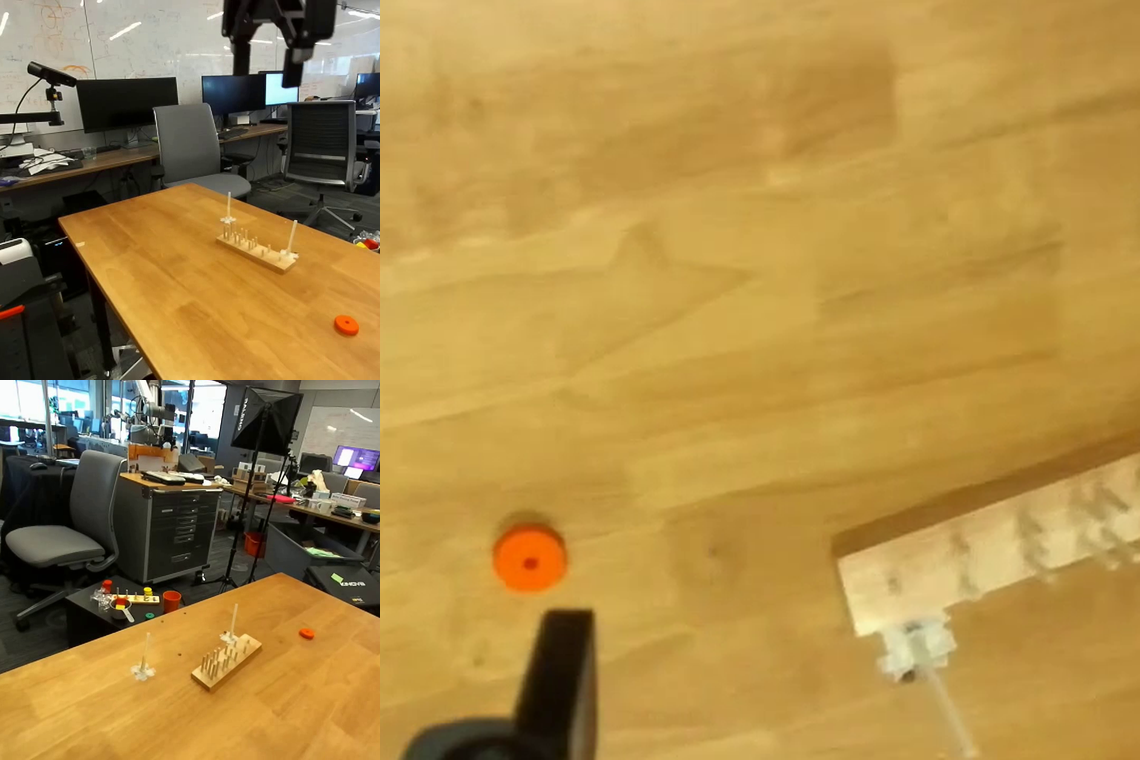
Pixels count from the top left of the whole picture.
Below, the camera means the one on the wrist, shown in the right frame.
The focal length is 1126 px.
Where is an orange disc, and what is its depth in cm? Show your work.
Position in the image: (529, 557)
Opposite edges: (502, 529), (557, 585)
Apparent size = sqrt((557 - 502)^2 + (585 - 529)^2) = 78 px
Actual size ≈ 4.2 cm
Distance = focal length * actual size / apparent size = 1126 * 4.2 / 78 = 60.6 cm
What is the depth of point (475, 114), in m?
0.507
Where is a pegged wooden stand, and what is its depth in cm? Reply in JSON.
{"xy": [999, 542], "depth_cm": 63.5}
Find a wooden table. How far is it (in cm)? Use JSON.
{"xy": [695, 299], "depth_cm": 55.9}
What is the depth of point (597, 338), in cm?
55.7
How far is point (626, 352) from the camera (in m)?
0.563
